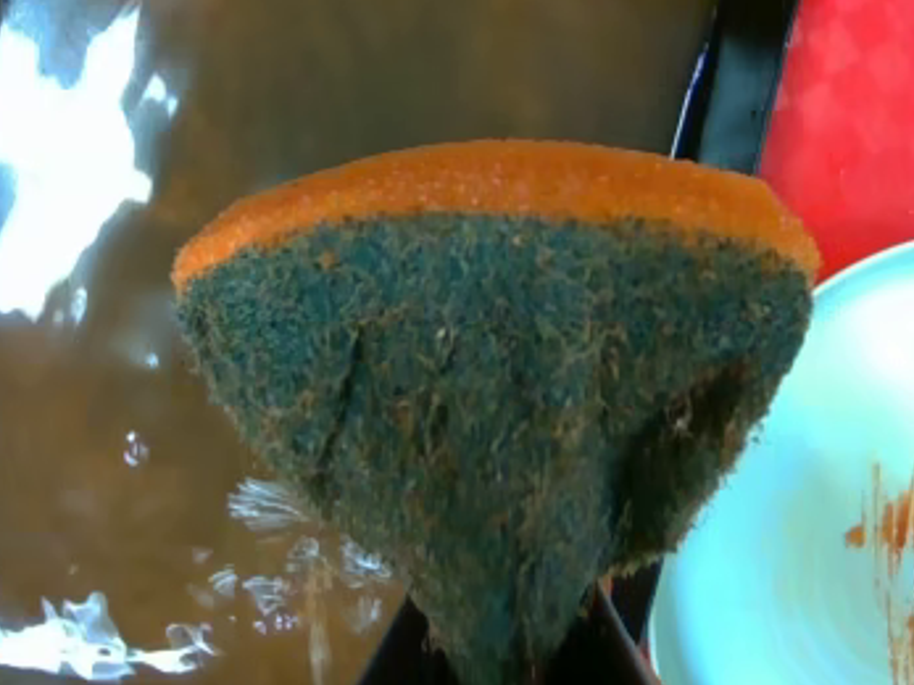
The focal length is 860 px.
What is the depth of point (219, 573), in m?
0.208
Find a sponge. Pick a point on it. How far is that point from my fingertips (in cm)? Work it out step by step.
Where the fingertips would meet: at (502, 594), depth ≈ 9.5 cm
Sponge: at (493, 317), depth ≈ 6.8 cm
Ahead = object depth - fingertip depth = 6.8 - 9.5 = -2.7 cm
Right of the fingertips ≈ 0.0 cm
Down from the fingertips ≈ -3.2 cm
Straight-line distance = sqrt(ahead^2 + right^2 + down^2) = sqrt((-2.7)^2 + 0.0^2 + (-3.2)^2) = 4.2 cm
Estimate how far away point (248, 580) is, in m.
0.209
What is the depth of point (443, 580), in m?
0.071
